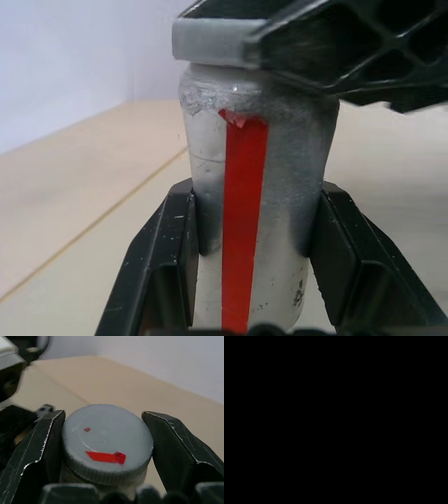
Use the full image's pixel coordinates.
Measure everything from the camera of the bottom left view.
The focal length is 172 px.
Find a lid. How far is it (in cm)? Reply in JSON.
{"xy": [107, 441], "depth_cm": 8.0}
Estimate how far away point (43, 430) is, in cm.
7.1
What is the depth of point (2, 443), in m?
0.128
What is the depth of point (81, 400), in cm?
43.8
